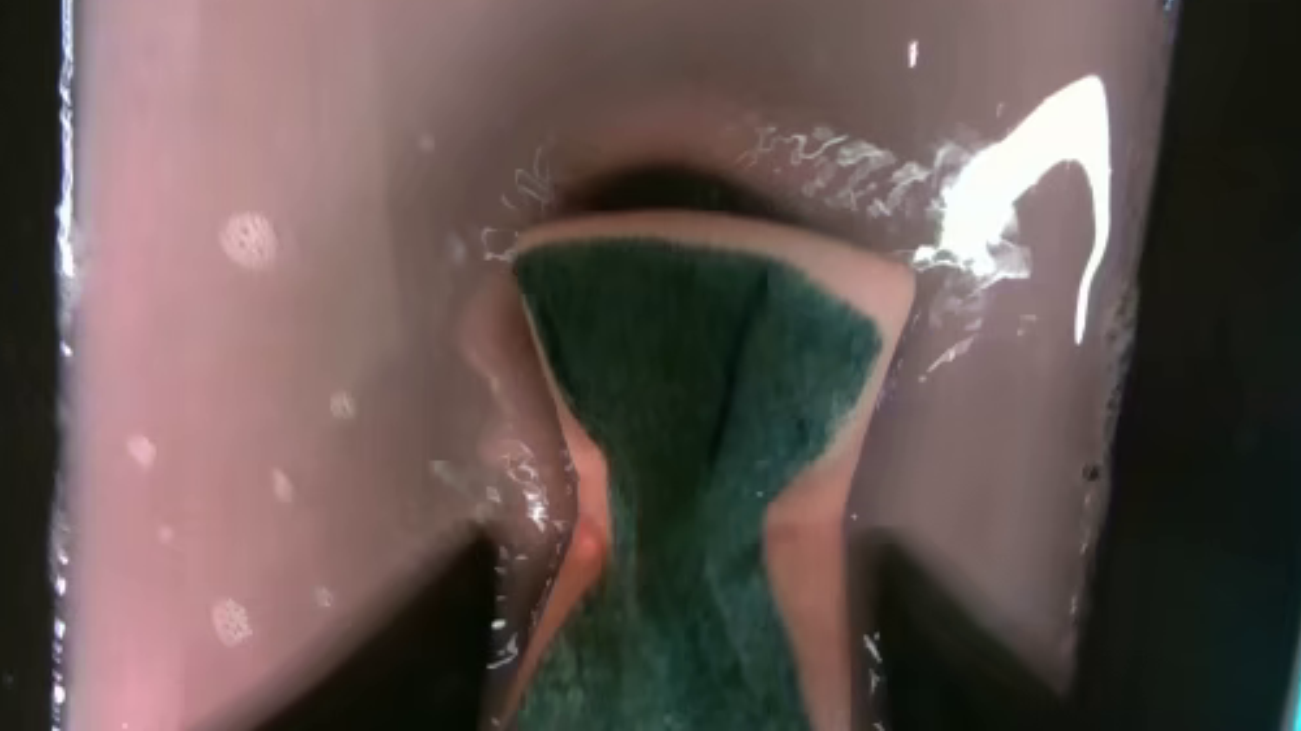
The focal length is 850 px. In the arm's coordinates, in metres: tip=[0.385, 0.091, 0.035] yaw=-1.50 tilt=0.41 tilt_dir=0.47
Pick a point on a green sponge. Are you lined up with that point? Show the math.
Green sponge: at (698, 381)
Where the gripper would land: (679, 565)
Error right in the image: about 0.003 m
Error up in the image: about 0.022 m
Image right, in the arm's axes = (cos(yaw), sin(yaw)) = (cos(-1.50), sin(-1.50)) = (0.071, -0.997)
Image up, in the arm's axes = (-sin(yaw), cos(yaw)) = (0.997, 0.071)
Move = error right * image right + error up * image up = 0.003 * (0.071, -0.997) + 0.022 * (0.997, 0.071) = (0.022, -0.001) m
Goal = tip + move = (0.385, 0.091) + (0.022, -0.001) = (0.407, 0.090) m
Distance to move = sqrt(0.022^2 + (-0.001)^2) = 0.022 m
Lined up (within 0.02 m)? 0.022 >= 0.02, so no
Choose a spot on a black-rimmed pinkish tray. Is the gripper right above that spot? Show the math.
Black-rimmed pinkish tray: at (271, 107)
Where the gripper would land: (679, 565)
Error right in the image: about -0.074 m
Error up in the image: about 0.055 m
Image right, in the arm's axes = (cos(yaw), sin(yaw)) = (cos(-1.50), sin(-1.50)) = (0.071, -0.997)
Image up, in the arm's axes = (-sin(yaw), cos(yaw)) = (0.997, 0.071)
Move = error right * image right + error up * image up = -0.074 * (0.071, -0.997) + 0.055 * (0.997, 0.071) = (0.050, 0.078) m
Goal = tip + move = (0.385, 0.091) + (0.050, 0.078) = (0.435, 0.169) m
Distance to move = sqrt(0.050^2 + 0.078^2) = 0.093 m
Lined up (within 0.02 m)? 0.093 >= 0.02, so no
